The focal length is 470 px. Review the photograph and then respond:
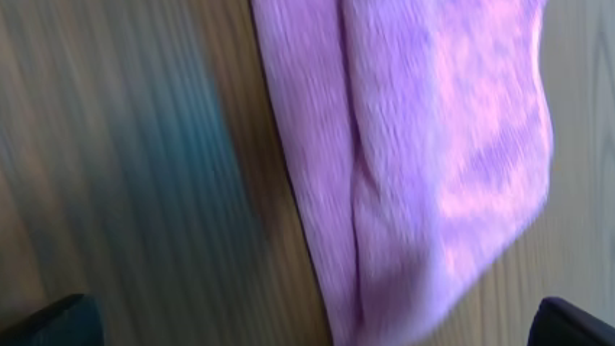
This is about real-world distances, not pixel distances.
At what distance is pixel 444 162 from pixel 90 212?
13.6 cm

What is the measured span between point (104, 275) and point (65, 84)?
0.159 ft

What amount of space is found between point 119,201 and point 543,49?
271mm

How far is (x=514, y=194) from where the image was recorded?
0.714 feet

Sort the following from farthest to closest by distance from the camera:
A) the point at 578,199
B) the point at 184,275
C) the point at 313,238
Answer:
1. the point at 578,199
2. the point at 313,238
3. the point at 184,275

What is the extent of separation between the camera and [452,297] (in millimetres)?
198

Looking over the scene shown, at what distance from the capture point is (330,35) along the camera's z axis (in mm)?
131

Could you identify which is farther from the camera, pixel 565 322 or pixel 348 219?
pixel 348 219

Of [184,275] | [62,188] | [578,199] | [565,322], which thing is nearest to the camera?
[565,322]

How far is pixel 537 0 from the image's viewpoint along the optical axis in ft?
0.652

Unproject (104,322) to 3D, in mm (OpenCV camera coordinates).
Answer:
(-52, 38, 122)

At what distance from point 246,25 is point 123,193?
0.201ft

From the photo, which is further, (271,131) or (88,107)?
(271,131)

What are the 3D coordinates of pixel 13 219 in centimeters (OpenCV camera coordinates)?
(-6.6, 1.0, 10.6)

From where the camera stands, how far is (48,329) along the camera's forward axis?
8.1 centimetres

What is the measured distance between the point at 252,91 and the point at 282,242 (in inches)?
2.01

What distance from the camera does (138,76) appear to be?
121mm

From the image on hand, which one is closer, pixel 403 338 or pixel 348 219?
pixel 348 219

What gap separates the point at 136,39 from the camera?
0.394ft

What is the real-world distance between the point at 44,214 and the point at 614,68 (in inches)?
17.12

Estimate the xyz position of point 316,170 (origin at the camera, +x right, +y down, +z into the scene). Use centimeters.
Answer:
(0.3, -0.1, 14.6)

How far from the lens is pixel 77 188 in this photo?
114mm

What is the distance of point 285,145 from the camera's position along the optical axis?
14.9cm
